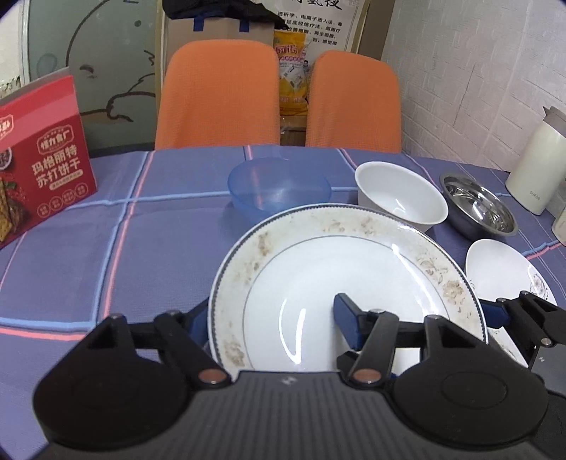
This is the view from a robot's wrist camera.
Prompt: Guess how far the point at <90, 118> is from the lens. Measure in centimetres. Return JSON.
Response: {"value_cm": 97.4}

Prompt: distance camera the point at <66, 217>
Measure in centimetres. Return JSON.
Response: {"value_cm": 22.5}

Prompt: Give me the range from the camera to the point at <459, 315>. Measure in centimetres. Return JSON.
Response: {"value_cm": 15.5}

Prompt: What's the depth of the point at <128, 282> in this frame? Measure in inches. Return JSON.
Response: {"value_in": 7.5}

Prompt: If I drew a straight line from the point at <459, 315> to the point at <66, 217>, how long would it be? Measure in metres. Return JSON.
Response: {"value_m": 0.400}

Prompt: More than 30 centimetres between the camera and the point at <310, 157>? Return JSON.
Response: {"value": true}

